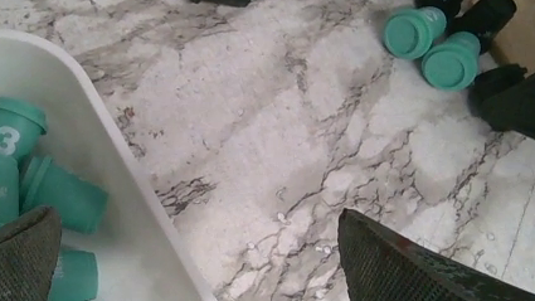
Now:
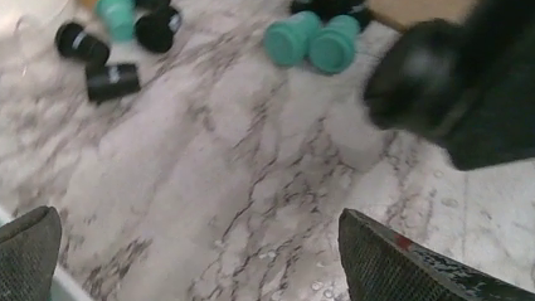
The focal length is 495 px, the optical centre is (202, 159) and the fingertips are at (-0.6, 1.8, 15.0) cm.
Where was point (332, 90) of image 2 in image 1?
[427, 104]
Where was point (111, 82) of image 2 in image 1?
out of view
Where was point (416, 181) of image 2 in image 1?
[470, 235]
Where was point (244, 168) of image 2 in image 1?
[325, 148]
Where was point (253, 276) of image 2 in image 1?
[305, 265]
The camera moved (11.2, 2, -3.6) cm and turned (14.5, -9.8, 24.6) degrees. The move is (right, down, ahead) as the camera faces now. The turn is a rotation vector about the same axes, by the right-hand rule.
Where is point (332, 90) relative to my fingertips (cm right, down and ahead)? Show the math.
Same point in image 1: (427, 104)
Lens distortion: small
With the camera's turn undone = (427, 104) rotated by (-14.5, 9.8, -24.6) degrees = (509, 113)
Disparity in x = 509 - 332 = 177 px
Pixels from centre = 509 - 202 = 307 px
Depth = (focal length * move right - pixels from centre * move ahead) / disparity = (495 * 11.2 - 307 * (-3.6)) / 177 = (5544 - (-1105.2)) / 177 = 6649.2 / 177 = 37.6 cm
Right of the camera = (x - centre x) * depth / focal length = (332 - 202) * 37.6 / 495 = 9.9 cm
Down from the camera = (y - centre y) * depth / focal length = (90 - 159) * 37.6 / 495 = -5.2 cm
Offset = (right, down, depth) - fingertips = (9.9, -5.2, 37.6) - (-0.6, 1.8, 15.0) = (10.5, -7.0, 22.6) cm
Is that point where the fingertips would close? no
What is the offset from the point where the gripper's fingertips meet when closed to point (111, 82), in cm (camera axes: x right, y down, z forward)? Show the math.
Same point in image 1: out of view, so can't triangulate
Depth by eye ~ 38.7 cm
Right of the camera = (x - centre x) * depth / focal length = (111 - 202) * 38.7 / 495 = -7.1 cm
Down from the camera = (y - centre y) * depth / focal length = (82 - 159) * 38.7 / 495 = -6.0 cm
Offset = (right, down, depth) - fingertips = (-7.1, -6.0, 38.7) - (-0.6, 1.8, 15.0) = (-6.5, -7.8, 23.7) cm
Is that point where the fingertips would close? no
